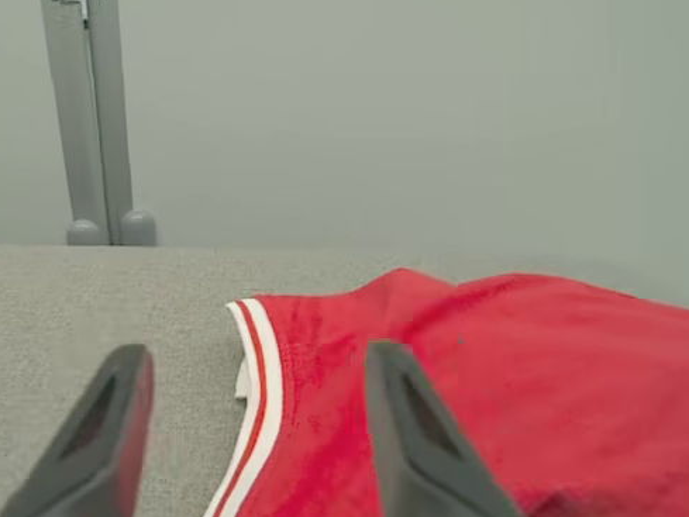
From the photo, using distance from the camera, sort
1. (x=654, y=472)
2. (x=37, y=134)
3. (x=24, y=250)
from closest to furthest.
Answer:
(x=654, y=472) < (x=24, y=250) < (x=37, y=134)

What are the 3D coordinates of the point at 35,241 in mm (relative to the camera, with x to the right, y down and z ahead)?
(-342, -20, 736)

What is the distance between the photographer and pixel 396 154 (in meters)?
0.760

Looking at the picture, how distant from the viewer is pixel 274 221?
77.8 centimetres

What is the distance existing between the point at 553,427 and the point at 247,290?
0.211 meters

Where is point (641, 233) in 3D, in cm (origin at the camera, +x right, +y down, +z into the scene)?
(32.9, -2.7, 84.3)

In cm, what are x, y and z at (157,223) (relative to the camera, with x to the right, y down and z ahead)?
(-20.9, -4.0, 76.3)

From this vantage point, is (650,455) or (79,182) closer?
(650,455)

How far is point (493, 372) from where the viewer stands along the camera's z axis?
25.3 cm

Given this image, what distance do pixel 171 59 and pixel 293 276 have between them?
36.5cm

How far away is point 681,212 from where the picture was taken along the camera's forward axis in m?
0.837

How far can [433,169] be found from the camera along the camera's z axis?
0.774 metres

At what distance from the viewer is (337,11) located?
0.688 metres

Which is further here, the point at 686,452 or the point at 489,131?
the point at 489,131

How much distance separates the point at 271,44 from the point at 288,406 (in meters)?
0.504

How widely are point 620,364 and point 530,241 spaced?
59.2 centimetres

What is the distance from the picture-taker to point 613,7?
0.726 metres

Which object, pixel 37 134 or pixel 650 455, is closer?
pixel 650 455

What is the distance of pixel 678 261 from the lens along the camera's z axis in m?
0.869

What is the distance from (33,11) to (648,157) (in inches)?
25.47

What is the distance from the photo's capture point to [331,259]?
1.468ft

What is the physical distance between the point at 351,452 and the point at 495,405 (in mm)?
50

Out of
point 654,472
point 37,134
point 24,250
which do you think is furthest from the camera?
point 37,134
